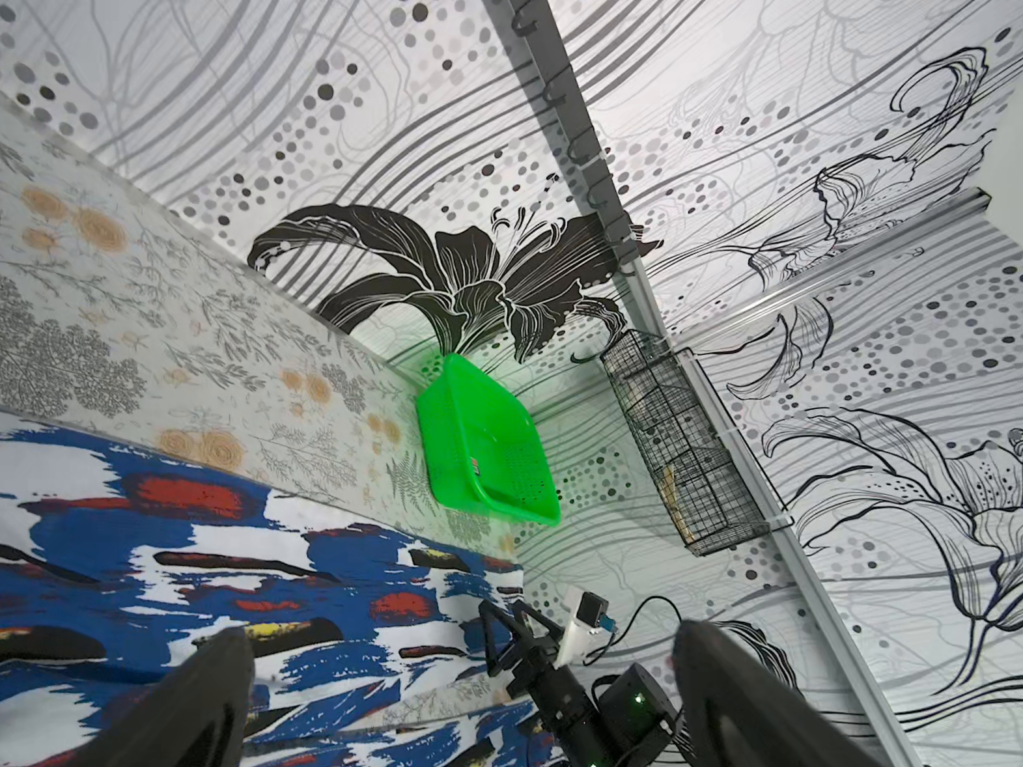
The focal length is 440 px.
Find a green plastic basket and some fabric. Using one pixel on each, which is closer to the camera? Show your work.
Green plastic basket: pixel (480, 437), depth ≈ 95.7 cm
Fabric: pixel (37, 557), depth ≈ 28.0 cm
Compare the depths: 28.0 < 95.7
Closer to the camera: fabric
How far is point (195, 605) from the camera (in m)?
0.348
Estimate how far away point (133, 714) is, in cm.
6.8
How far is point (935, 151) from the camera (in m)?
0.686
